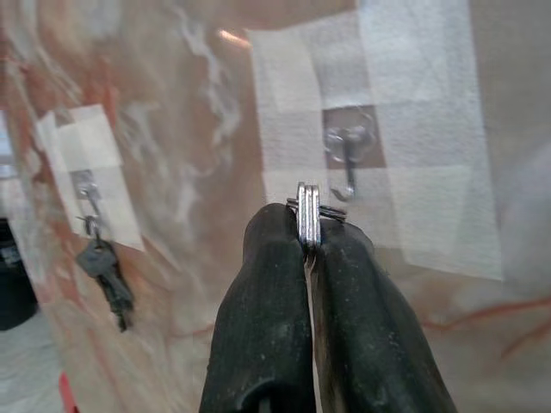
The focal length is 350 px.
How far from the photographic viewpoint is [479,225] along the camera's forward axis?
0.413ft

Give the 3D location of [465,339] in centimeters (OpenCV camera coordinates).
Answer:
(7.6, 5.6, 14.0)

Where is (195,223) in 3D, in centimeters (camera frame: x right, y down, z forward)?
(-5.0, 1.3, 21.1)

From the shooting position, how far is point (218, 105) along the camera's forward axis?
0.18 metres

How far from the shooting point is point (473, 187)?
12.4 cm

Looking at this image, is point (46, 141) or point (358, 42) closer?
point (358, 42)

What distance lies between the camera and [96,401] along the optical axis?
0.39 meters

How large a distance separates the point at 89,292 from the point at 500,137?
340 millimetres

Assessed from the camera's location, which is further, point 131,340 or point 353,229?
point 131,340

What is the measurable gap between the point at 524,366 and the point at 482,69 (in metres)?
0.11

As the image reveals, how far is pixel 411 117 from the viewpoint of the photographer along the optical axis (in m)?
0.13

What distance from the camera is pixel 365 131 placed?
0.457 feet

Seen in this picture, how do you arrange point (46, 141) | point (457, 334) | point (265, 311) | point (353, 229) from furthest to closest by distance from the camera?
1. point (46, 141)
2. point (457, 334)
3. point (353, 229)
4. point (265, 311)

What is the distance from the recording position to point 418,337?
2.45 inches

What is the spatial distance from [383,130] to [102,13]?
0.18 metres

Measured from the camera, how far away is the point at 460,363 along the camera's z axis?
0.473ft

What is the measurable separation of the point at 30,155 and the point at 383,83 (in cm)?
32.2

